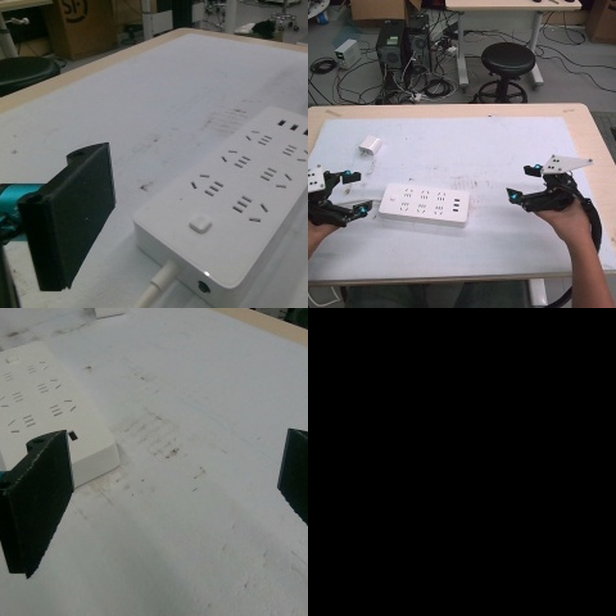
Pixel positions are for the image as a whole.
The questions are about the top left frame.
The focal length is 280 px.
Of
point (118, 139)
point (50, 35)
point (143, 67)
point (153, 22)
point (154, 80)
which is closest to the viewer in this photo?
point (118, 139)

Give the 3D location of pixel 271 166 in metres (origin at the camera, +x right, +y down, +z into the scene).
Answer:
(0.100, 0.010, 0.226)

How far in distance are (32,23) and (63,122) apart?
2.535 m

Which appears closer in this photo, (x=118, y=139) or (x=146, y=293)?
(x=146, y=293)

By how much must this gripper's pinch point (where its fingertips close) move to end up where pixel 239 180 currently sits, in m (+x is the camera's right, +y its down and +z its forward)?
(0.040, 0.014, 0.106)

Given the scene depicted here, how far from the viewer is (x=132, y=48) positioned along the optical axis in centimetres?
66.0

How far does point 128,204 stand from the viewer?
0.247m

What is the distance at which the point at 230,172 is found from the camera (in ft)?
0.736

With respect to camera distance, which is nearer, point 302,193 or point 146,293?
point 146,293

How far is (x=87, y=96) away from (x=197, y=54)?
25.4cm

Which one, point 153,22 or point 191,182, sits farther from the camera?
point 153,22

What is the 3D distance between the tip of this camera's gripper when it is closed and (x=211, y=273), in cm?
7.7

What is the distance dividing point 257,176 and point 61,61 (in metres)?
2.701

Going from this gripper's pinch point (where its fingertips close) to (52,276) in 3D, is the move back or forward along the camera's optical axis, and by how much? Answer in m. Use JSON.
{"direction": "back", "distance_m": 0.038}

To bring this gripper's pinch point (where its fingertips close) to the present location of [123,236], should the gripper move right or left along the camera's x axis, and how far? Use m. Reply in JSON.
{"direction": "left", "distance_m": 0.051}

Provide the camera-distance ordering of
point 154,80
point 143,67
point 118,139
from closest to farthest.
1. point 118,139
2. point 154,80
3. point 143,67

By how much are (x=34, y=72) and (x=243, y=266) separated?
1211 millimetres

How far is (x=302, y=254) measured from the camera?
189mm

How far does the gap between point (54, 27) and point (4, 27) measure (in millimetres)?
887

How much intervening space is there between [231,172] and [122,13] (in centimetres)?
298.3

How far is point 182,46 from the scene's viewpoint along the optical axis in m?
0.601

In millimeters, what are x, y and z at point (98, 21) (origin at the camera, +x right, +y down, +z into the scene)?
(-491, -1201, 2629)

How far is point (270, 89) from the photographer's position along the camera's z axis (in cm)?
41.1

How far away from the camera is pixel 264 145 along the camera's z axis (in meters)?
0.249

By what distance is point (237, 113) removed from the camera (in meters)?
0.358

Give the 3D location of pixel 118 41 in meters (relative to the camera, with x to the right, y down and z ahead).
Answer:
(-0.340, -1.123, 2.878)

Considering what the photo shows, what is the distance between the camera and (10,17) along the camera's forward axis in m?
1.895
